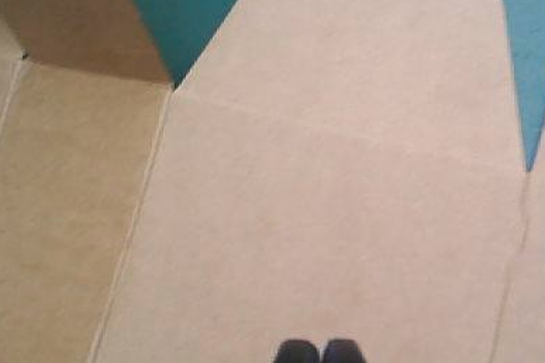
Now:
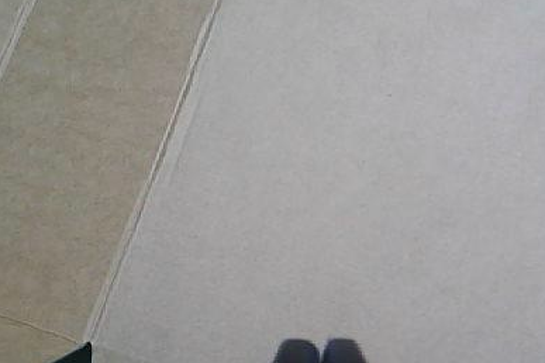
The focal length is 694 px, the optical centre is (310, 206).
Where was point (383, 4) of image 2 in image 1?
[257, 299]
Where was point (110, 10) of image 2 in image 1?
[16, 301]
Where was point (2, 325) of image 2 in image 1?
out of view
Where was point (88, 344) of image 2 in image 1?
out of view
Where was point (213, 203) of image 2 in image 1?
out of view
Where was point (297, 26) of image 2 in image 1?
[182, 318]
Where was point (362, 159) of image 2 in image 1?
out of view
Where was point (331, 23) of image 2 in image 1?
[211, 316]
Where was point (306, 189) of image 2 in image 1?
out of view
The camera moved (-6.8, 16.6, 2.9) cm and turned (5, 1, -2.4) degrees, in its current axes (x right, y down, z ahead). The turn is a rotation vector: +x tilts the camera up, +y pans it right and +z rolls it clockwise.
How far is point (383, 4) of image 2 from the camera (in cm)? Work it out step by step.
Same point in image 1: (257, 299)
Lens distortion: small
With the camera's turn undone = (257, 299) rotated by (-5, -1, 2.4) degrees = (239, 359)
Parallax in y = 359 - 4 = 355 px
Pixels from centre = 359 - 206 = 153 px
Depth = (focal length * move down - pixels from centre * move ahead) / parallax = (694 * 16.6 - 153 * 2.9) / 355 = (11520.4 - 443.7) / 355 = 11076.7 / 355 = 31.2 cm
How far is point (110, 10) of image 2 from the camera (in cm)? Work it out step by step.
Same point in image 1: (16, 301)
Lens distortion: small
With the camera's turn undone = (16, 301) rotated by (-5, -1, 2.4) degrees = (-8, 352)
Parallax in y = 352 - 10 = 342 px
Pixels from centre = 352 - 206 = 146 px
Depth = (focal length * move down - pixels from centre * move ahead) / parallax = (694 * 16.6 - 146 * 2.9) / 342 = (11520.4 - 423.4) / 342 = 11097 / 342 = 32.4 cm
